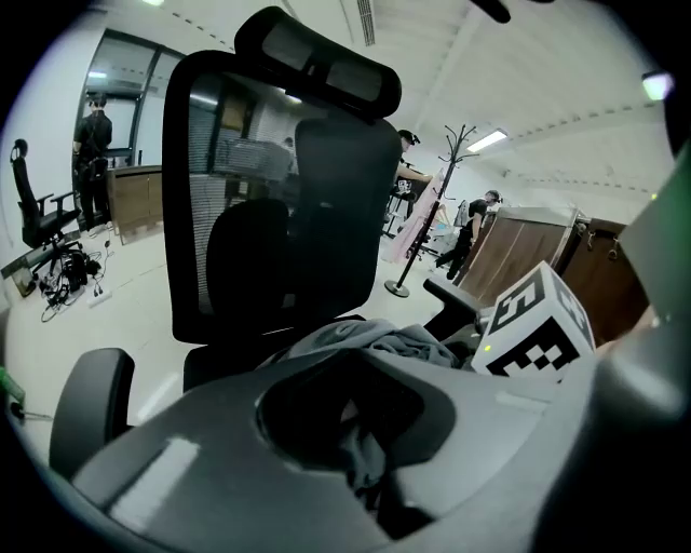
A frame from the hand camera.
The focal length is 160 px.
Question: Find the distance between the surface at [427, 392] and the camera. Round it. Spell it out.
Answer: two inches

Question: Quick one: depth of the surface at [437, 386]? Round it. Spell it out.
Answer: two inches

